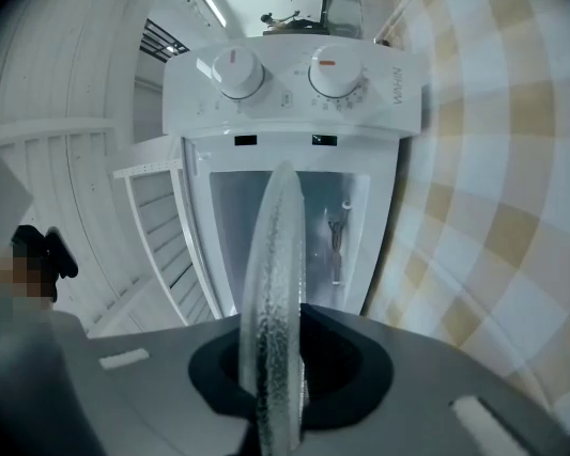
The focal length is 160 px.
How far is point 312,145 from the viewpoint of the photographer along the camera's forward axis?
0.492ft

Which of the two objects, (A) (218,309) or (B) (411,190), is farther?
(A) (218,309)

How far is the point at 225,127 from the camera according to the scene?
134 mm

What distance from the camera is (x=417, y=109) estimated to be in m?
0.10

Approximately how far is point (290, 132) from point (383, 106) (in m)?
0.09

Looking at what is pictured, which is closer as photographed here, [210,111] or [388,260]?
[210,111]

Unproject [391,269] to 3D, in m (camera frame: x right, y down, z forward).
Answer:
(0.142, 0.057, 0.186)

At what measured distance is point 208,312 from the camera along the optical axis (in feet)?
5.86

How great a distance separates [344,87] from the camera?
94 millimetres

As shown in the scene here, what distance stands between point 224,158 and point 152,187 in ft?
4.19

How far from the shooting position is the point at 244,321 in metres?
0.08

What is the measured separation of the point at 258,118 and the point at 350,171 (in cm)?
10.3

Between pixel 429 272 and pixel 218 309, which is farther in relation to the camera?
pixel 218 309

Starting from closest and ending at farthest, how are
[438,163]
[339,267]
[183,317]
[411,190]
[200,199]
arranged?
[438,163] → [411,190] → [200,199] → [339,267] → [183,317]

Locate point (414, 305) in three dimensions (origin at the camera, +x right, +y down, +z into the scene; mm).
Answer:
(138, 85, 133)

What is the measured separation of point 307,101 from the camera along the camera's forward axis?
10.8 cm

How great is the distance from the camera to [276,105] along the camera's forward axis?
0.11 meters

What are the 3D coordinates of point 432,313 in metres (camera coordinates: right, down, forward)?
(0.136, 0.081, 0.105)

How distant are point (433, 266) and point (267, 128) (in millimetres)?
207

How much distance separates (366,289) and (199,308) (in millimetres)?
1949

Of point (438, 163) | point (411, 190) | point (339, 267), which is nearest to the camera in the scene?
point (438, 163)

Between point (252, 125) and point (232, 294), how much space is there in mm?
234

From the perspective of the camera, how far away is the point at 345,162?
0.502ft
